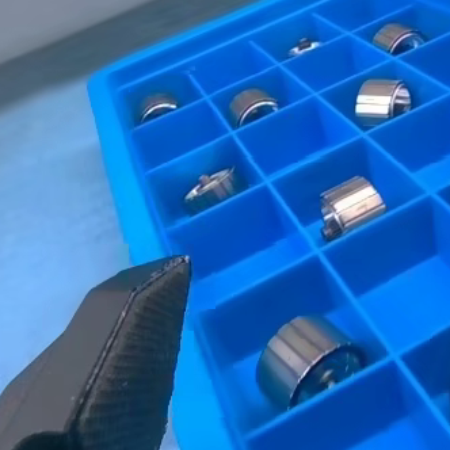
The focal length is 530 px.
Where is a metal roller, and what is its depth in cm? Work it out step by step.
Pixel: (309, 357)
Endpoints: (259, 384), (342, 335)
Size in pixels = √((342 - 259)² + (384 - 335)²) = 96 px
True size ≈ 3.3 cm
Depth = focal length × true size / size in pixels = 530 × 3.3 / 96 = 18.2 cm
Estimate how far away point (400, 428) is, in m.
0.18
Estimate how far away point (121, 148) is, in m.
0.28
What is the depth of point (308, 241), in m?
0.21
